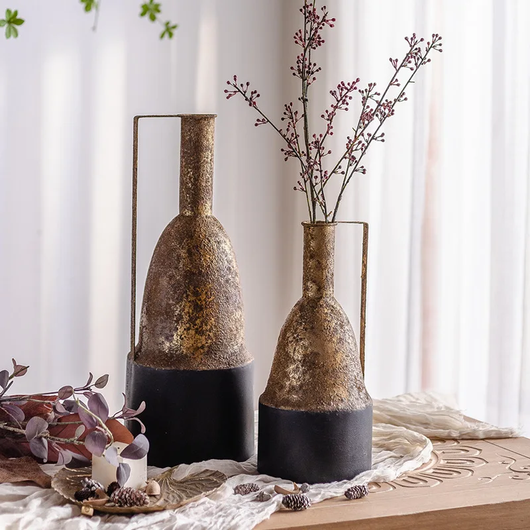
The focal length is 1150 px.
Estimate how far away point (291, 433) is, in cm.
135.2
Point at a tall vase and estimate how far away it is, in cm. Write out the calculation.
Location: (193, 326)
Endpoints: (190, 462), (193, 114)
Size in the image = √((193 - 190)² + (462 - 114)²) = 348 px
Actual size ≈ 43.4 cm
Distance from the camera = focal length × actual size / size in the image = 1150 × 43.4 / 348 = 143.4 cm
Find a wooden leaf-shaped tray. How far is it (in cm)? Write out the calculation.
Location: (156, 503)
Endpoints: (55, 489), (225, 481)
Size in the image = √((225 - 55)² + (489 - 481)²) = 170 px
Actual size ≈ 19.5 cm
Distance from the camera = focal length × actual size / size in the image = 1150 × 19.5 / 170 = 131.9 cm
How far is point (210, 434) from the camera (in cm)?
143.2
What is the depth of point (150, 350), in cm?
144.0
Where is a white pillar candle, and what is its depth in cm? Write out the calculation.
Location: (110, 470)
Endpoints: (92, 466), (146, 472)
Size in the image = √((146 - 92)² + (472 - 466)²) = 54 px
Actual size ≈ 6.2 cm
Distance from the camera = focal length × actual size / size in the image = 1150 × 6.2 / 54 = 132.0 cm
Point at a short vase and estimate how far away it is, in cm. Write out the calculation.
Location: (315, 381)
Endpoints: (313, 483), (319, 222)
Size in the image = √((319 - 313)² + (483 - 222)²) = 261 px
Actual size ≈ 30.9 cm
Distance from the camera = focal length × actual size / size in the image = 1150 × 30.9 / 261 = 136.1 cm
